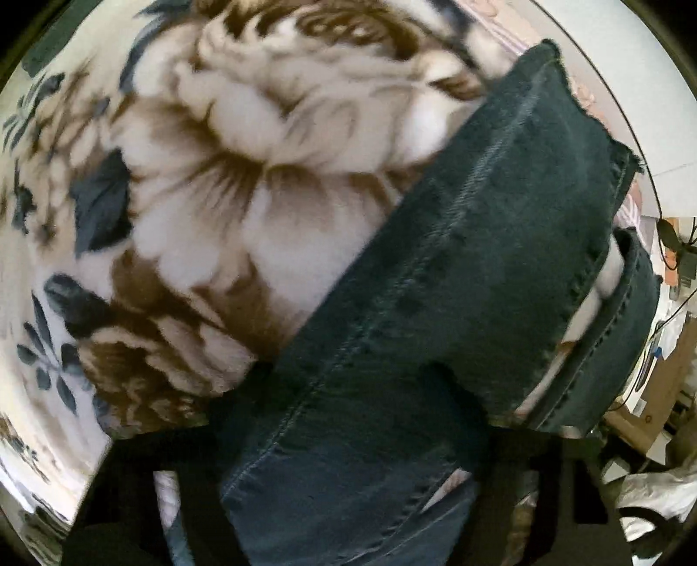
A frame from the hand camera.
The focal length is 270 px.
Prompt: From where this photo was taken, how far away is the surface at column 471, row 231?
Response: 8.4 cm

